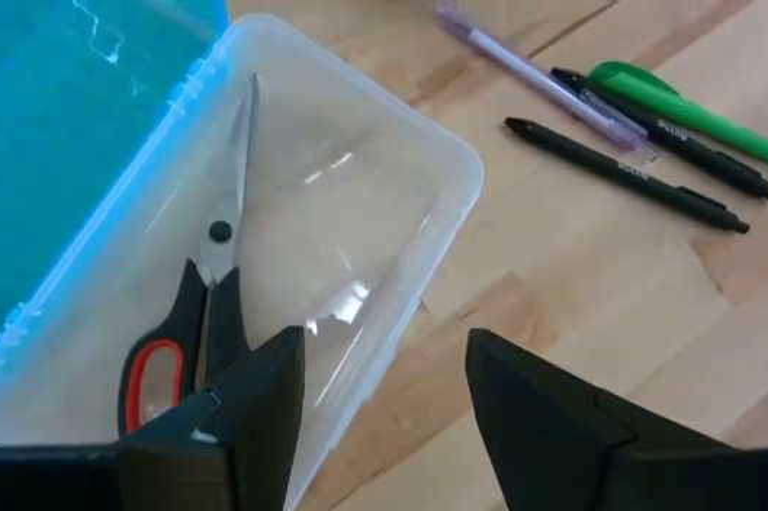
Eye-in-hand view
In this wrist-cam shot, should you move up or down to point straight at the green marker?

up

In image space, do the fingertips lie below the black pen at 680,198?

yes

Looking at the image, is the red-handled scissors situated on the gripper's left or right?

left

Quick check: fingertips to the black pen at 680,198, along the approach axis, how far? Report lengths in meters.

around 0.158 meters

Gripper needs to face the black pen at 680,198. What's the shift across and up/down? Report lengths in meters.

0.174 meters right, 0.004 meters up

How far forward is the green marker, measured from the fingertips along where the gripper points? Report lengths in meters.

around 0.185 meters

